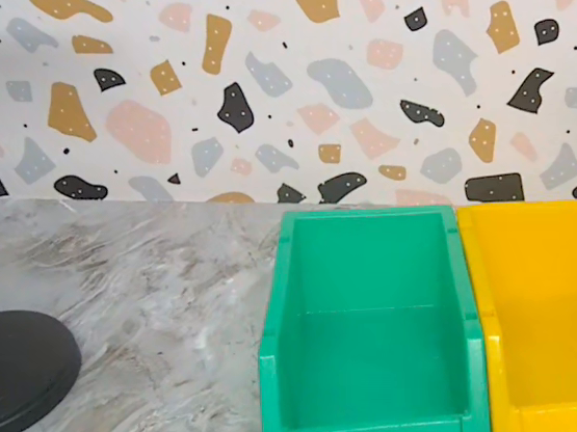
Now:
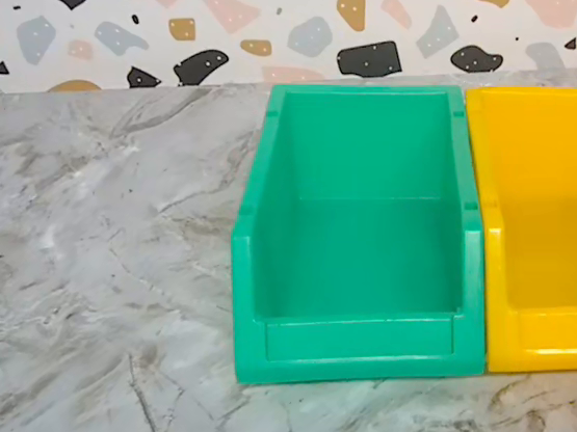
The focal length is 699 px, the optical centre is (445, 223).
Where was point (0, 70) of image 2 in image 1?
[174, 180]
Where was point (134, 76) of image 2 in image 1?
[283, 192]
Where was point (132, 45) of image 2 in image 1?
[285, 165]
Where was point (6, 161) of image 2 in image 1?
[172, 264]
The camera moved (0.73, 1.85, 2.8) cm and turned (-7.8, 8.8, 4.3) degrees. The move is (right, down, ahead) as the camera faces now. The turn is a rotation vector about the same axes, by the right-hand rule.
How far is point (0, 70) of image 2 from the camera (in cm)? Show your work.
Match in image 1: (174, 180)
Lens distortion: small, but non-square pixels can throw off triangulation
Depth by eye ≈ 58.9 cm
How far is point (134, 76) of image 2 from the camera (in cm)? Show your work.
Match in image 1: (283, 192)
Lens distortion: small, but non-square pixels can throw off triangulation
Depth by eye ≈ 61.3 cm
